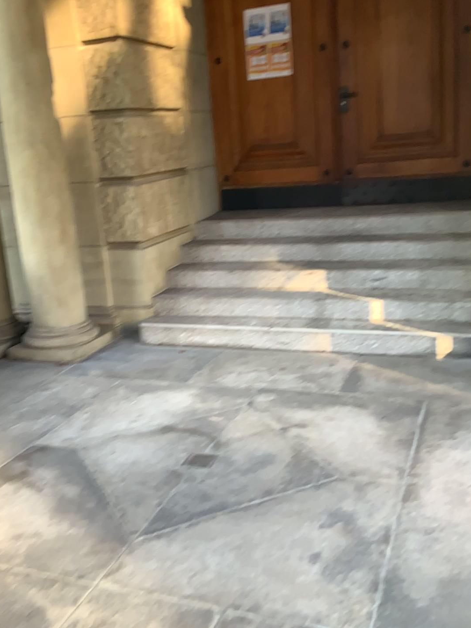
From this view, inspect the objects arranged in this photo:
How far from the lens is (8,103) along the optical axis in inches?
188

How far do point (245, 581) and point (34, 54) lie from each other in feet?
12.8

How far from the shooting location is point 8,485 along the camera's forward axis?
10.8 ft

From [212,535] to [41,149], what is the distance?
3.24 metres

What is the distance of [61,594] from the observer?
2.48m

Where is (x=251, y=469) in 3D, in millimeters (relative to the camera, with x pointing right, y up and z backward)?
(78, -733, -3314)

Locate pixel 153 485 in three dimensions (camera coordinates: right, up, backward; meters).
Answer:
(-0.38, -0.79, -3.21)

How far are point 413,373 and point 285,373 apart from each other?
2.63ft

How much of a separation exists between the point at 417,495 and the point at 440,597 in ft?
2.19

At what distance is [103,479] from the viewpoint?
3306mm

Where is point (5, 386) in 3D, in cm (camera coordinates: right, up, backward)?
(-154, -49, -463)

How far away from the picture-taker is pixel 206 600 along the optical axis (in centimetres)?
240

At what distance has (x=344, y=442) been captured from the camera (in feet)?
11.6

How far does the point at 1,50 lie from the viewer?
4669 mm

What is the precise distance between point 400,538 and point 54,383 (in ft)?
8.85

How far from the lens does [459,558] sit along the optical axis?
255 centimetres

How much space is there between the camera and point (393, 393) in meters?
4.10
